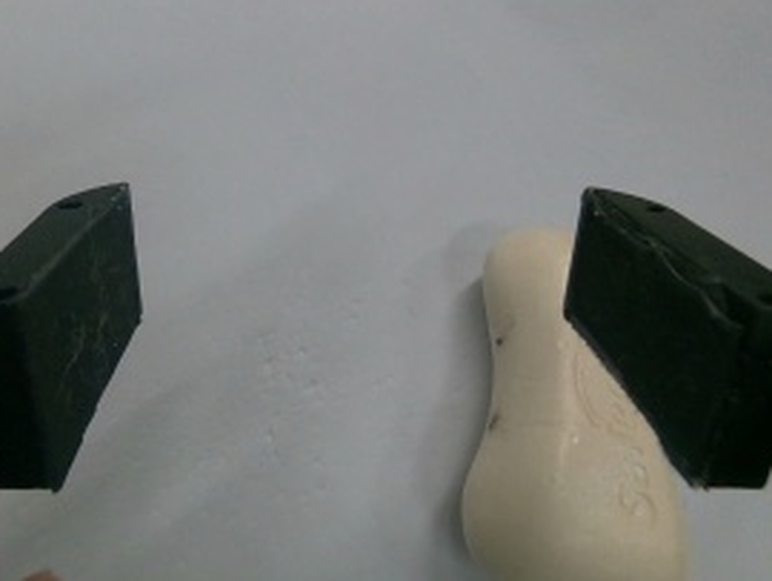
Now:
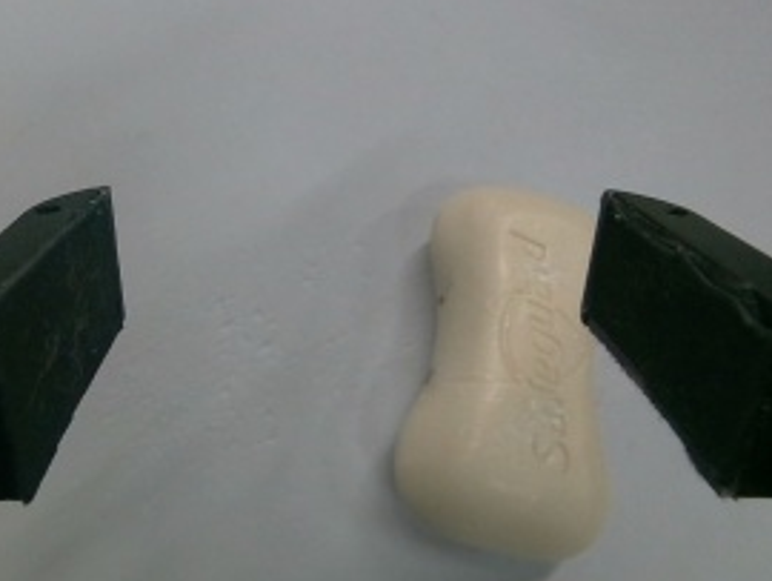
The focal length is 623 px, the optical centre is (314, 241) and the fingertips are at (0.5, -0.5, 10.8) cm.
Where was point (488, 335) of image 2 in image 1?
[562, 377]
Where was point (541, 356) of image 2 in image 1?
[618, 400]
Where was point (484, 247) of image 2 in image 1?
[549, 287]
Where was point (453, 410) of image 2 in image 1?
[529, 457]
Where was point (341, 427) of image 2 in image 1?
[395, 477]
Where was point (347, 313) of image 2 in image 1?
[395, 354]
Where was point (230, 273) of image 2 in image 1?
[270, 306]
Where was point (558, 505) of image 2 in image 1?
[650, 562]
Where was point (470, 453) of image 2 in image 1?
[555, 504]
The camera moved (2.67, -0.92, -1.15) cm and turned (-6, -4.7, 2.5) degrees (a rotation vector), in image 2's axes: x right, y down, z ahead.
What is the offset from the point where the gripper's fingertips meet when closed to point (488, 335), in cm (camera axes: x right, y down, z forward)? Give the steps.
In image 1: (562, 377)
Lens distortion: small
Without the rotation = (562, 377) rotated by (6, 4.7, -2.5) degrees = (623, 301)
Shift in x = 623 − 488 = 135 px
Pixels from centre = 623 − 314 = 309 px
Depth = (focal length × move right − pixels from centre × move ahead) ÷ shift = (623 × 2.67 − 309 × (-1.15)) ÷ 135 = (1663.41 − (-355.35)) ÷ 135 = 2018.76 ÷ 135 = 15.0 cm
Right of the camera = (x − centre x) × depth ÷ focal length = (488 − 314) × 15.0 ÷ 623 = 4.2 cm
Down from the camera = (y − centre y) × depth ÷ focal length = (335 − 241) × 15.0 ÷ 623 = 2.3 cm
Offset = (right, down, depth) − fingertips = (4.2, 2.3, 15.0) − (0.5, -0.5, 10.8) = (3.7, 2.8, 4.2) cm
Between the fingers? no
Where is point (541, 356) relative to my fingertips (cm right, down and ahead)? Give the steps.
In image 1: (618, 400)
Lens distortion: small
Without the rotation = (618, 400) rotated by (6, 4.7, -2.5) degrees = (683, 323)
Shift in x = 683 − 541 = 142 px
Pixels from centre = 683 − 314 = 369 px
Depth = (focal length × move right − pixels from centre × move ahead) ÷ shift = (623 × 2.67 − 369 × (-1.15)) ÷ 142 = (1663.41 − (-424.35)) ÷ 142 = 2087.76 ÷ 142 = 14.7 cm
Right of the camera = (x − centre x) × depth ÷ focal length = (541 − 314) × 14.7 ÷ 623 = 5.4 cm
Down from the camera = (y − centre y) × depth ÷ focal length = (356 − 241) × 14.7 ÷ 623 = 2.7 cm
Offset = (right, down, depth) − fingertips = (5.4, 2.7, 14.7) − (0.5, -0.5, 10.8) = (4.9, 3.2, 3.9) cm
Between the fingers? no
